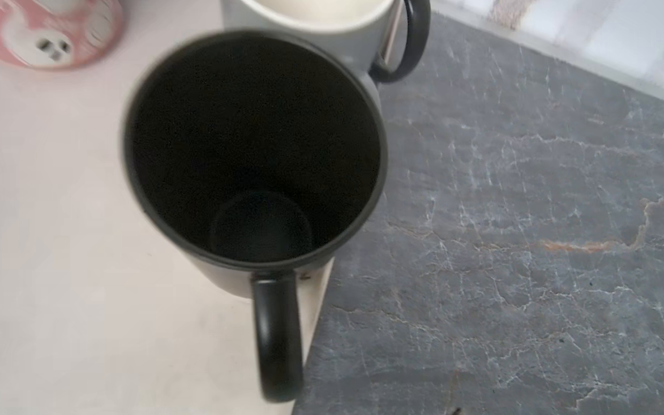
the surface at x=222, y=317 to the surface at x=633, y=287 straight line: 10.8 inches.
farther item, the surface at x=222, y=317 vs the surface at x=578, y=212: The surface at x=578, y=212.
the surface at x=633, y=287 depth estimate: 10.0 inches.
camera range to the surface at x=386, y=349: 8.1 inches.
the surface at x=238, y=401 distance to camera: 7.0 inches.
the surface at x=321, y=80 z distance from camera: 5.8 inches.
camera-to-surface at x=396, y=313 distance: 8.5 inches.
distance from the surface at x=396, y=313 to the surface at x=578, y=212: 6.4 inches.
